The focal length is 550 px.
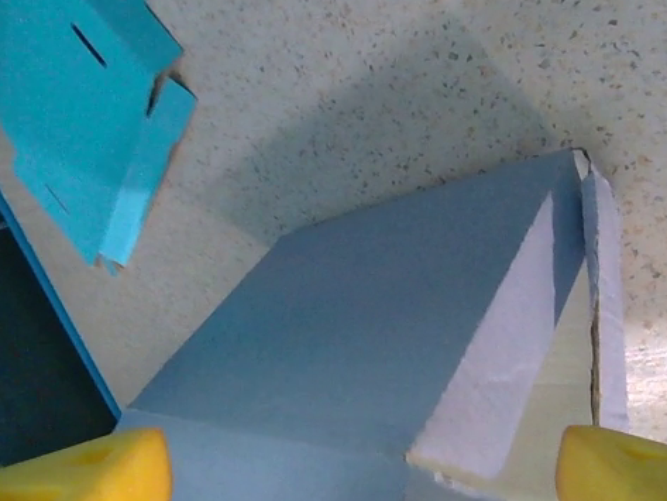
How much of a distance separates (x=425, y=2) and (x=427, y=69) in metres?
0.028

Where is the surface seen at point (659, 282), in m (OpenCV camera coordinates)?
(0.128, 0.013, 0.211)

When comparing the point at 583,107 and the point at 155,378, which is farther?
the point at 155,378

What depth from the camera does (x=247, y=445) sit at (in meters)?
0.159

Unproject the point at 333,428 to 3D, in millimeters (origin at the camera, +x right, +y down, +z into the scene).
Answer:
(0, 43, 135)

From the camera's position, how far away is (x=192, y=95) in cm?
36.0

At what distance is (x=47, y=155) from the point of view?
499 millimetres

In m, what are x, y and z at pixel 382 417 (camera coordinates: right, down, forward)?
(0.011, 0.038, 0.127)

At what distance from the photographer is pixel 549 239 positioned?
0.167 metres

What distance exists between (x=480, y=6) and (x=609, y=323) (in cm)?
13.4

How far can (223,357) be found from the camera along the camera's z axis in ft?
0.743

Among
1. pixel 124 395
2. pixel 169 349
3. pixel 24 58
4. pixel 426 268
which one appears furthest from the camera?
pixel 124 395

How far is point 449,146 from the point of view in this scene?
25.1cm

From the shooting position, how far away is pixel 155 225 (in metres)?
0.458

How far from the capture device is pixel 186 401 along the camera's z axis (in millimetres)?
210

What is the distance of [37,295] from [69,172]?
1.068ft

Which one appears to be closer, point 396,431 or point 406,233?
point 396,431

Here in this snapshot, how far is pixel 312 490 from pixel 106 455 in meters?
0.063

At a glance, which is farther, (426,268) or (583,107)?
(583,107)

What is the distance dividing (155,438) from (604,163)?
0.190m

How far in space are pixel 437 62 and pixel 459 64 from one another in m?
0.010

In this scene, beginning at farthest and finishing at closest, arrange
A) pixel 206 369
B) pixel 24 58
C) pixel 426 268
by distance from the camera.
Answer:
1. pixel 24 58
2. pixel 206 369
3. pixel 426 268

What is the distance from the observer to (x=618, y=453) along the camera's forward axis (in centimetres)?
7.6
